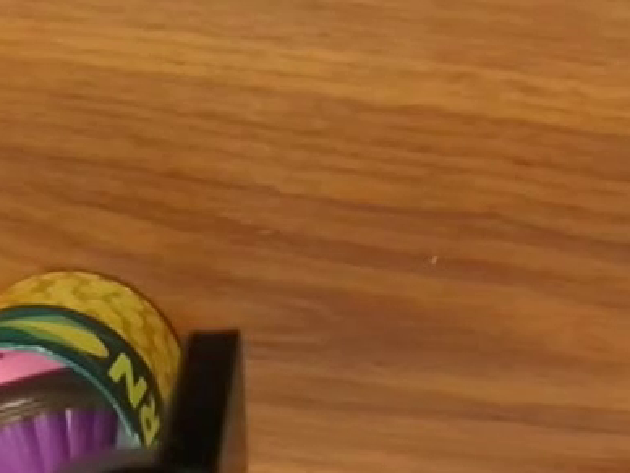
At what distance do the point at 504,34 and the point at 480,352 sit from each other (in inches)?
3.50

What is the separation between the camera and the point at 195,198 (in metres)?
0.330

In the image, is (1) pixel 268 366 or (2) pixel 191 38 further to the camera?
(1) pixel 268 366

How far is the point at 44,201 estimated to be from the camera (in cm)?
33.5

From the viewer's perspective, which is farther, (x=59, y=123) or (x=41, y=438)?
(x=59, y=123)

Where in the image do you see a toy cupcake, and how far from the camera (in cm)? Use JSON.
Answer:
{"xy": [33, 444], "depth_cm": 30.0}

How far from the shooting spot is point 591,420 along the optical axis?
33.5 cm

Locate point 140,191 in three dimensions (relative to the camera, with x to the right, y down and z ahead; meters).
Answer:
(-0.048, -0.012, 0.331)

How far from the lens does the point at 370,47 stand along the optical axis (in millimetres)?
312

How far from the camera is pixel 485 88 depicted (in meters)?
0.311

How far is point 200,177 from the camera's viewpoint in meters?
0.328

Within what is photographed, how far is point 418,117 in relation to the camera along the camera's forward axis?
0.316m

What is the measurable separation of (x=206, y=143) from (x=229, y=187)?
0.044 feet

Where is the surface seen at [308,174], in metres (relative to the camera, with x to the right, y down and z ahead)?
(-0.002, -0.017, 0.324)

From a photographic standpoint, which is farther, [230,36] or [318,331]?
[318,331]

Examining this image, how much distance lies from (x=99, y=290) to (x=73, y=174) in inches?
1.30

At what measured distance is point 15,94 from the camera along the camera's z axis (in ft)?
1.074

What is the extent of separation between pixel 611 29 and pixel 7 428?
0.183 metres
